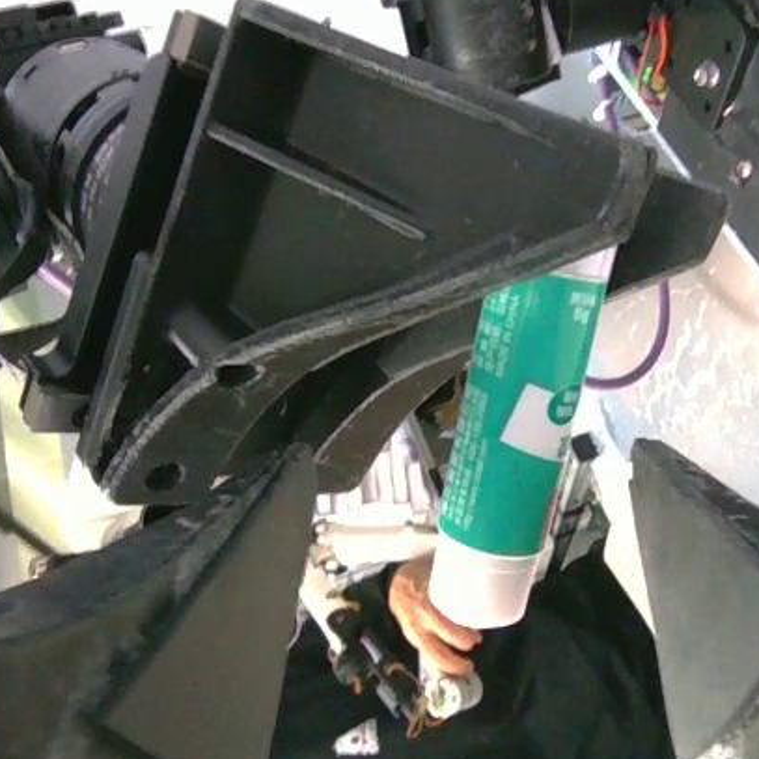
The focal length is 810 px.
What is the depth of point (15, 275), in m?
0.210
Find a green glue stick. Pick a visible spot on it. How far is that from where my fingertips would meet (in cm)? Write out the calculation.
Where the fingertips would meet: at (471, 446), depth ≈ 14.9 cm
Green glue stick: at (536, 314), depth ≈ 12.5 cm
Ahead = object depth - fingertip depth = 12.5 - 14.9 = -2.4 cm
Right of the fingertips ≈ 1.0 cm
Down from the fingertips ≈ -2.3 cm
Straight-line distance = √(ahead² + right² + down²) = √((-2.4)² + 1.0² + (-2.3)²) = 3.5 cm
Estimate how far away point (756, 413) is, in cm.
51.0
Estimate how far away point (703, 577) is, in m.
0.102
